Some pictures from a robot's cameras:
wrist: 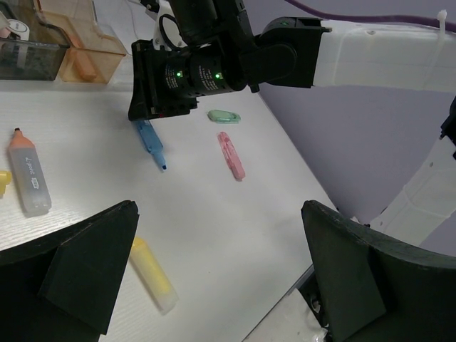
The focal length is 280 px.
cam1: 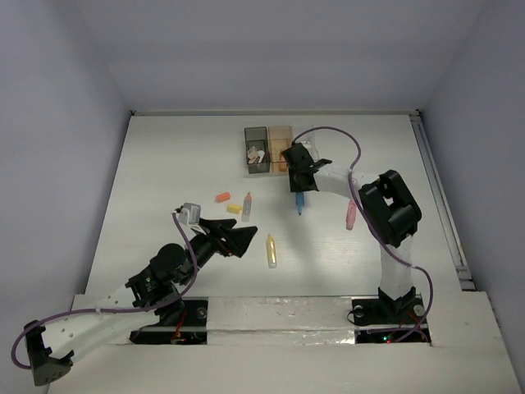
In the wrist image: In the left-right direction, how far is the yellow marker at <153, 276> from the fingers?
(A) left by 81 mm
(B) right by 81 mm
(A)
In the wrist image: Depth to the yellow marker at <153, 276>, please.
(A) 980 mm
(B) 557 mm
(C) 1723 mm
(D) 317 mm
(D)
